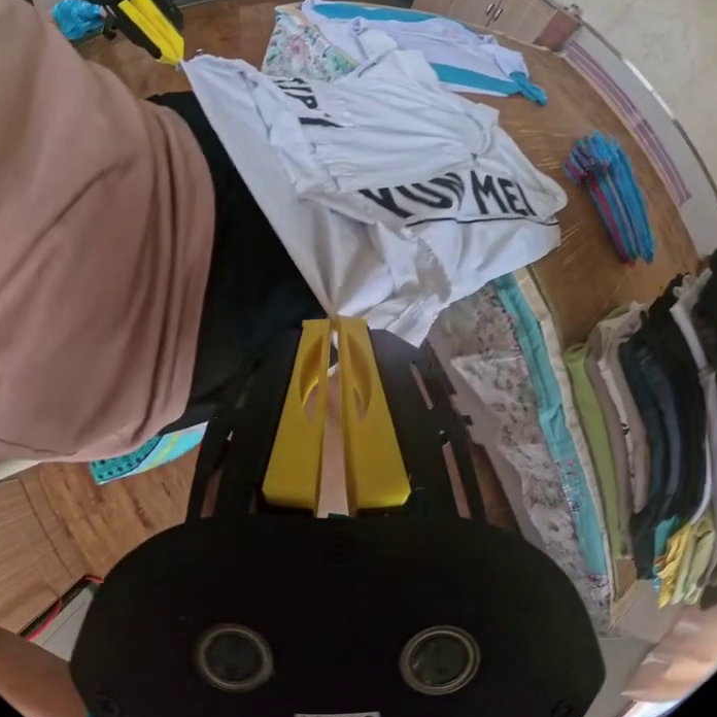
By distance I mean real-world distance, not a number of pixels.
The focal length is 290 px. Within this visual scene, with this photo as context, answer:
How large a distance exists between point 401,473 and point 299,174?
1.419ft

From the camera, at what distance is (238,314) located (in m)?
0.291

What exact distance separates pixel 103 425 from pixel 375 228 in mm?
409

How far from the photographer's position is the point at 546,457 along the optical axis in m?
0.731

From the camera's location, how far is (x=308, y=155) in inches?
15.20

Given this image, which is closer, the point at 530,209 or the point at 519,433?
the point at 530,209

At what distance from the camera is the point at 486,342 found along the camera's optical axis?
76.6cm

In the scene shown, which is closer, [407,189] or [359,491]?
[359,491]

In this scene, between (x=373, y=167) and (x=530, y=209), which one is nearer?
(x=373, y=167)

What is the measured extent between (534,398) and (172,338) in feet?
2.579

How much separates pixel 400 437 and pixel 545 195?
0.854 metres

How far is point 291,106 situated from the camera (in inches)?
15.31

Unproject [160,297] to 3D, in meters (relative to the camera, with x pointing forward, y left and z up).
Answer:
(0.226, 0.186, 0.053)

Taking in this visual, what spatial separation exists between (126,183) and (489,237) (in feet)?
2.075

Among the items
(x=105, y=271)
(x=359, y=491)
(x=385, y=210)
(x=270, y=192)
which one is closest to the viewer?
(x=359, y=491)

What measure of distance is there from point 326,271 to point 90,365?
0.889 ft

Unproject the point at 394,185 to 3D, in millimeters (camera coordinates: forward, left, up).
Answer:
(470, -71, 316)

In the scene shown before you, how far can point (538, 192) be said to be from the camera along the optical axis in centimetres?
59.6

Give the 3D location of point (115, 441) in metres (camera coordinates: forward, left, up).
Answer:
(0.238, 0.259, -0.099)

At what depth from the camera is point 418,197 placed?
0.485m

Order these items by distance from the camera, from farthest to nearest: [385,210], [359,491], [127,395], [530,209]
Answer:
[530,209]
[385,210]
[127,395]
[359,491]

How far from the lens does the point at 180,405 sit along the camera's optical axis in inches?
10.88

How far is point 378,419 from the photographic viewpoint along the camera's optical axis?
80 mm
